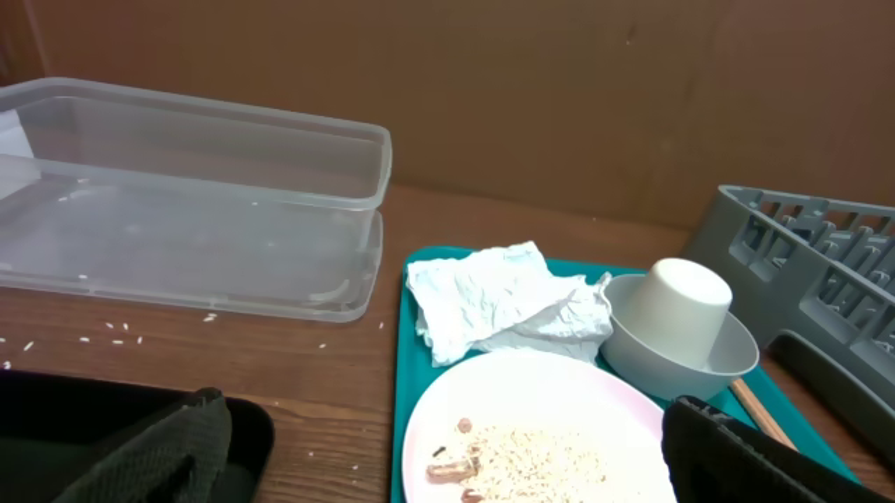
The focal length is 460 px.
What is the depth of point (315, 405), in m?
0.284
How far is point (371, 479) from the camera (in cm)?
24.9
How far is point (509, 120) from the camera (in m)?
0.576
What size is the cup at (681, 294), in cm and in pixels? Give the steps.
True size ≈ 7.4 cm
Edge pixels: (655, 348), (697, 263)
Size in pixels = √((697 - 655)² + (348 - 263)²) = 95 px
